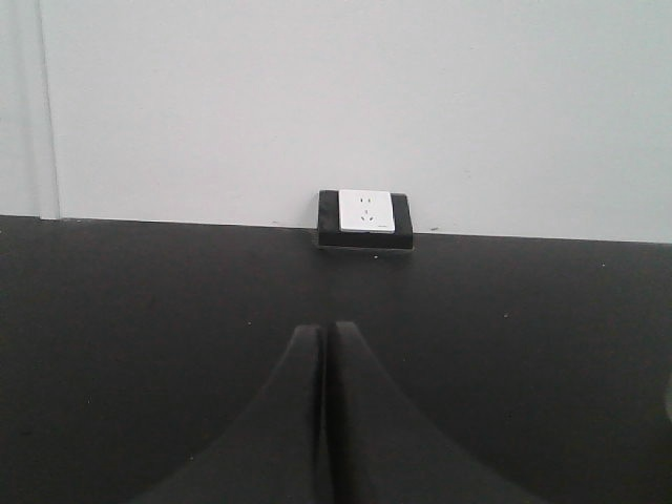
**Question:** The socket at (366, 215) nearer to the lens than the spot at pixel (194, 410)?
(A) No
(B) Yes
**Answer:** A

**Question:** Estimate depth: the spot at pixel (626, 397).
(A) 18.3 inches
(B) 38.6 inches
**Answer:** A

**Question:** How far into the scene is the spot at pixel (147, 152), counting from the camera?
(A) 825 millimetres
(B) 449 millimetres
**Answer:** A

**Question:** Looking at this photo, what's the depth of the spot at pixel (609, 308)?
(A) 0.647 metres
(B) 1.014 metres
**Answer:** A

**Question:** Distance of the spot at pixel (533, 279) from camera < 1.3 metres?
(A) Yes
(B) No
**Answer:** A

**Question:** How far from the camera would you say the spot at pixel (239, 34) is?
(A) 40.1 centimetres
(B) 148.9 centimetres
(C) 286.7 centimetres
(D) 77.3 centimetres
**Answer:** D

